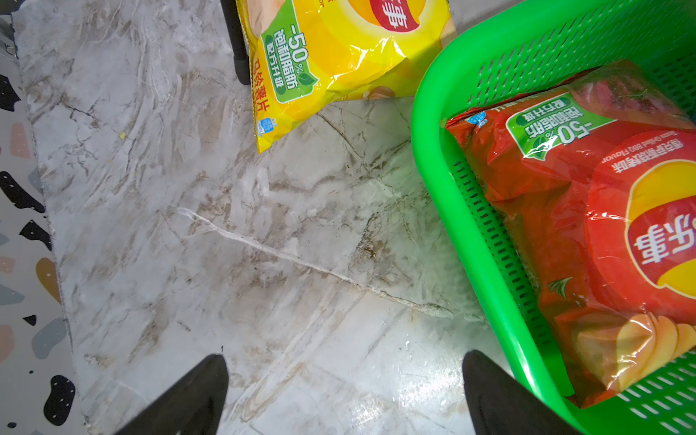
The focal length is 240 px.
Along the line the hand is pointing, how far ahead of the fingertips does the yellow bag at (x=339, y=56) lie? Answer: Still 15.4 centimetres.
